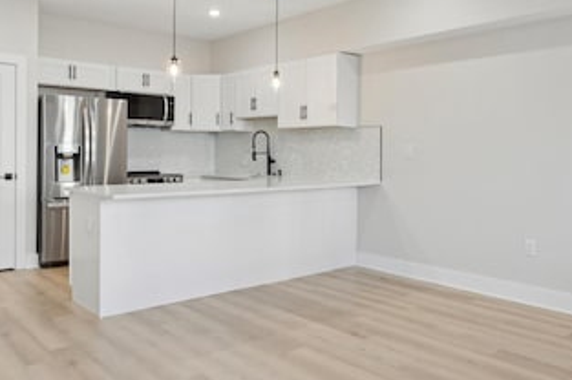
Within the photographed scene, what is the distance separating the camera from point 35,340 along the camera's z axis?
3.21 m

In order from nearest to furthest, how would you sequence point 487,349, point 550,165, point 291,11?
point 487,349, point 550,165, point 291,11

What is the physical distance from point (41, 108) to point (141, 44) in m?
1.74

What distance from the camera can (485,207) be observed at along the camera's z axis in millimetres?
4635

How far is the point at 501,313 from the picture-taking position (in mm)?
4121

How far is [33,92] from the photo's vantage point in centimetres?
500

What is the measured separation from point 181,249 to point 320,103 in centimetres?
224

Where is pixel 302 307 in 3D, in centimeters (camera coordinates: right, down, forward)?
(11, 87, 407)

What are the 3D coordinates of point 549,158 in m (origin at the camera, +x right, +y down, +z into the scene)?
(2.01, -0.26, 4.24)

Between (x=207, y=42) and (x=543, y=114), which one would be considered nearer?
(x=543, y=114)

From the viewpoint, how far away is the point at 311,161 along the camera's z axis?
6.07m

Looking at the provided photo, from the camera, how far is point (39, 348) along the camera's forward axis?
3092 millimetres

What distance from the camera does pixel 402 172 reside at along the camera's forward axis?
5213mm

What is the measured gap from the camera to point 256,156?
265 inches

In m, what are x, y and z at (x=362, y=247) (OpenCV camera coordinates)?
(0.77, 0.58, 5.59)

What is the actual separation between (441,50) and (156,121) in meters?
3.30

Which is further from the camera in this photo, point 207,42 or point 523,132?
point 207,42

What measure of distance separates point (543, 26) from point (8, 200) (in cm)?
492

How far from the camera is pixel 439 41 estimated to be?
4850 mm

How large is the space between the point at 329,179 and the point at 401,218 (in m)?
0.81

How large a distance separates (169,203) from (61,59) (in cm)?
271

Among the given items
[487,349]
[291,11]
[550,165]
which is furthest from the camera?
[291,11]

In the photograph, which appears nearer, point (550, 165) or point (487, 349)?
point (487, 349)
